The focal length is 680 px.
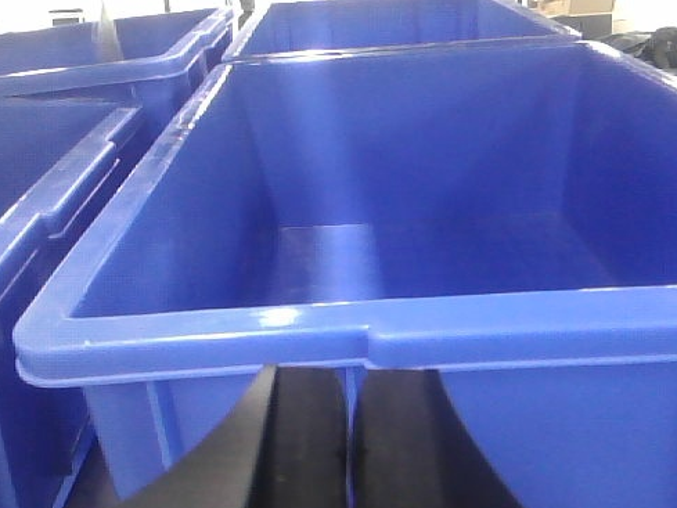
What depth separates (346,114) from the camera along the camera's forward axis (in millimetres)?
646

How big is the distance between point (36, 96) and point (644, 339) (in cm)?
47.6

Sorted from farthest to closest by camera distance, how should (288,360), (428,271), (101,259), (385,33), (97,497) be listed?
(385,33)
(428,271)
(97,497)
(101,259)
(288,360)

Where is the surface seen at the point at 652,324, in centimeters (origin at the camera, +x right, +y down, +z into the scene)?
(10.0, 2.3, 22.1)

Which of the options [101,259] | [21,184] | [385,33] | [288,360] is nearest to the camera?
[288,360]

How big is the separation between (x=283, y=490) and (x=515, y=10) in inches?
32.87

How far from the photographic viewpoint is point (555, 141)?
655mm

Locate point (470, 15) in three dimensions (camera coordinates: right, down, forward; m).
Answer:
(0.197, -0.357, 1.031)

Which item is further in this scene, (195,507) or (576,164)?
(576,164)

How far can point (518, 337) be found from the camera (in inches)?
8.74

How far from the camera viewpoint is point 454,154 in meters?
0.662

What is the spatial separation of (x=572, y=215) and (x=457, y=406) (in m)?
0.458

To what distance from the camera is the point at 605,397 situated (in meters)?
0.242

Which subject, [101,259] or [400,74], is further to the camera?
[400,74]

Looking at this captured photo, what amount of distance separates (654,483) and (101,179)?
0.323m

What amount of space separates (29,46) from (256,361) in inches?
29.47

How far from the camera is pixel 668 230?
47.1 cm

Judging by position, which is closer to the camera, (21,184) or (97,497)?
(97,497)

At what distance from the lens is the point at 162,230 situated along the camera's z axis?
0.350m

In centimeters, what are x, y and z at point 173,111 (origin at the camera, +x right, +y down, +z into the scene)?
(-13.1, -11.3, 54.2)

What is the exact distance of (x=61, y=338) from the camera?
0.223 meters

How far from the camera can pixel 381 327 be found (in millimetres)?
224

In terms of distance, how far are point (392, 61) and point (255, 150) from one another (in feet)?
0.498
